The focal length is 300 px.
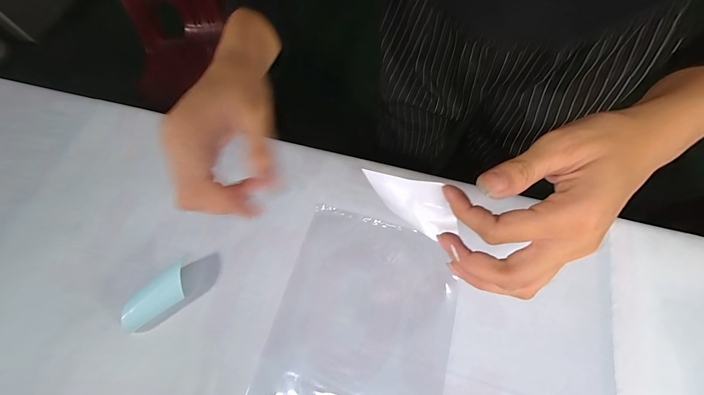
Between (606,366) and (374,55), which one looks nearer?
(606,366)

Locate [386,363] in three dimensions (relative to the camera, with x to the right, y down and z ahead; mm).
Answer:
(38, 182, 324)

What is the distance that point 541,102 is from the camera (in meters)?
0.400

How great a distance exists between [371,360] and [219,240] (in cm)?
24.2

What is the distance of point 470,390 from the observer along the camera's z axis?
31.0 centimetres

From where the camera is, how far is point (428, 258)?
1.192 feet

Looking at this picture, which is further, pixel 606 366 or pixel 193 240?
pixel 193 240

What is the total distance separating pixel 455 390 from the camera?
12.21 inches

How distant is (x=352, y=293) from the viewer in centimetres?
35.6

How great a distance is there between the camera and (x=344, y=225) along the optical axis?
39.0 cm

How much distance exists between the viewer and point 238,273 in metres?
0.375

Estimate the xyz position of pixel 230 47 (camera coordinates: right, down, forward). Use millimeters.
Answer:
(-89, -109, 216)

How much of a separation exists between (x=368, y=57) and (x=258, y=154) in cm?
38.2

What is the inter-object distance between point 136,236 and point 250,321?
0.670ft

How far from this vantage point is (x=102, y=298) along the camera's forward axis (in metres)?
0.377

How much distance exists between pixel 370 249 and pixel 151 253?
0.946 feet

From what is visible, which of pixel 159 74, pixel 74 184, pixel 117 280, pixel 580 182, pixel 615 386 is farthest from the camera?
pixel 159 74

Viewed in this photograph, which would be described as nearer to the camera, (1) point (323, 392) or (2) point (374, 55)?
(1) point (323, 392)

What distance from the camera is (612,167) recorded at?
0.489 feet

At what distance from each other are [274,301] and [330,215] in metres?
0.125

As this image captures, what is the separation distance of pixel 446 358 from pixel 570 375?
126 mm

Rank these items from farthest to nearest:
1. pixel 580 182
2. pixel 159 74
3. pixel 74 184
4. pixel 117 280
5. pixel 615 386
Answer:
pixel 159 74 > pixel 74 184 > pixel 117 280 > pixel 615 386 > pixel 580 182

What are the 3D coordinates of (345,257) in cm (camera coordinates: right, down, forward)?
(-0.8, 7.6, 37.5)
